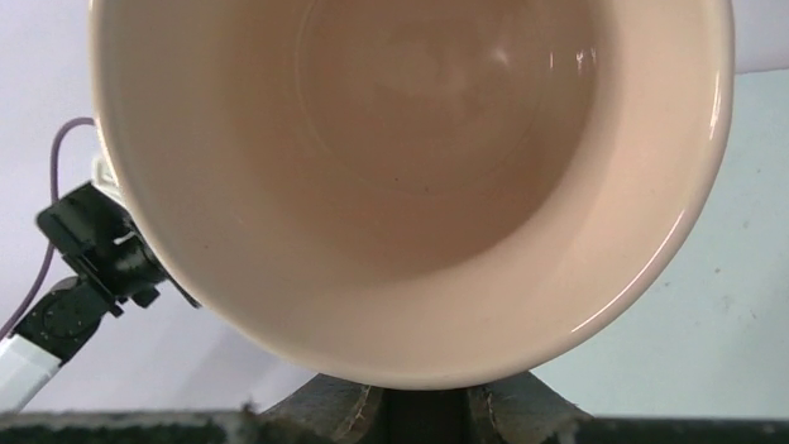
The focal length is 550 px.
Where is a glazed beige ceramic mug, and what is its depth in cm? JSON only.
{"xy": [415, 123], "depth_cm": 13.3}
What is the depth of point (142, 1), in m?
0.083
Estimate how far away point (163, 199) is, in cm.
8.7
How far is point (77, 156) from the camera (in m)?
0.764
